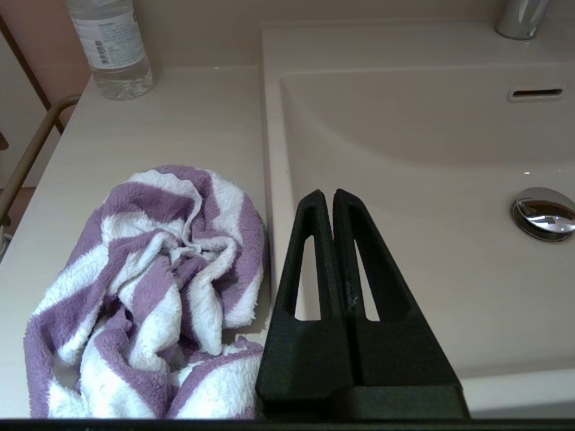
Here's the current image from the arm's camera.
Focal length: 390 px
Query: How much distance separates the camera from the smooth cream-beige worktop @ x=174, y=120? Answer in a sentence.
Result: Relative to the camera, the smooth cream-beige worktop @ x=174, y=120 sits at a depth of 47.6 centimeters.
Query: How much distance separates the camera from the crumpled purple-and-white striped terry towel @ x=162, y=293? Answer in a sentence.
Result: Relative to the camera, the crumpled purple-and-white striped terry towel @ x=162, y=293 sits at a depth of 22.1 centimeters.
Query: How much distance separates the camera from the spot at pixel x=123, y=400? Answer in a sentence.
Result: Relative to the camera, the spot at pixel x=123, y=400 sits at a depth of 17.8 centimeters.
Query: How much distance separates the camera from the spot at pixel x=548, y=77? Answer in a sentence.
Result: Relative to the camera, the spot at pixel x=548, y=77 sits at a depth of 43.6 centimeters.
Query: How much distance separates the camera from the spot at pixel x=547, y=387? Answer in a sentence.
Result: Relative to the camera, the spot at pixel x=547, y=387 sits at a depth of 19.2 centimeters.
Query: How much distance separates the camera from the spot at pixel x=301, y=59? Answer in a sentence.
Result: Relative to the camera, the spot at pixel x=301, y=59 sits at a depth of 44.8 centimeters.
